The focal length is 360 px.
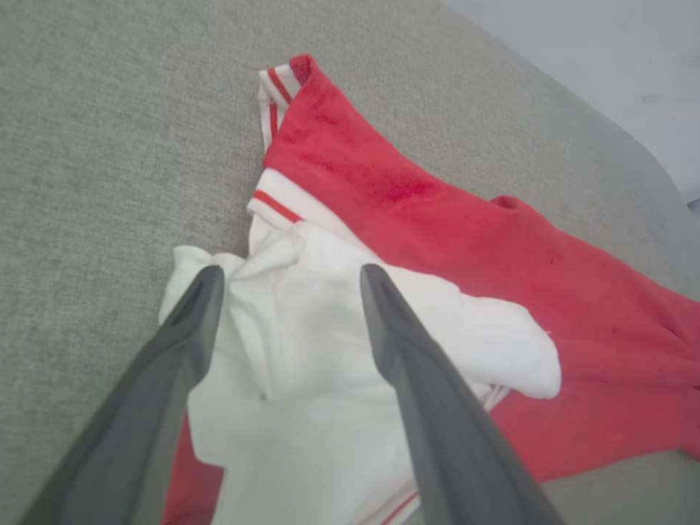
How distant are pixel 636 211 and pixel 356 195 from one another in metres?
0.37

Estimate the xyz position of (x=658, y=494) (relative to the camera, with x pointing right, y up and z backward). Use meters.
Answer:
(0.218, -0.165, -0.270)

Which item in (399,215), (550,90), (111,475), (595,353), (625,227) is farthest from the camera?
(550,90)

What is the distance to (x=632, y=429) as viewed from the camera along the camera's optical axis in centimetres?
26.2

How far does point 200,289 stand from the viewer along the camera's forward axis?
86mm

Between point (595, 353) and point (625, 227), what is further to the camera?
point (625, 227)

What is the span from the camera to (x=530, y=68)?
1.387ft

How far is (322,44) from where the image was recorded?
0.725 feet

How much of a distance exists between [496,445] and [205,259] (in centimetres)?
10.9

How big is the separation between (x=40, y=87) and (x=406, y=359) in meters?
0.17

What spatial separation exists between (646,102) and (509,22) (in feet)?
1.24

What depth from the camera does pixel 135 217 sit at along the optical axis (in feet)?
0.42

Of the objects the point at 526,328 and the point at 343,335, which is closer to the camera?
the point at 343,335

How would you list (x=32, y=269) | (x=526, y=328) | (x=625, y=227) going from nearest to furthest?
1. (x=32, y=269)
2. (x=526, y=328)
3. (x=625, y=227)

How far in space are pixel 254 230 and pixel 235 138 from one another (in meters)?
0.05

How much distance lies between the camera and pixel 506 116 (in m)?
0.32

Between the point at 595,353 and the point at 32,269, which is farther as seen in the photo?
the point at 595,353

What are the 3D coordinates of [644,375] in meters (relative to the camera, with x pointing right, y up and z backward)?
(0.206, -0.080, -0.272)

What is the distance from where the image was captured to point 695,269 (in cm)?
44.7

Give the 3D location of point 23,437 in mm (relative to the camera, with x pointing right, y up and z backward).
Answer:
(-100, -54, -97)

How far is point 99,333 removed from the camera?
0.369ft

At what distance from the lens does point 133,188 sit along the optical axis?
0.13 meters

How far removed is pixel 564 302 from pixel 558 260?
0.03 m
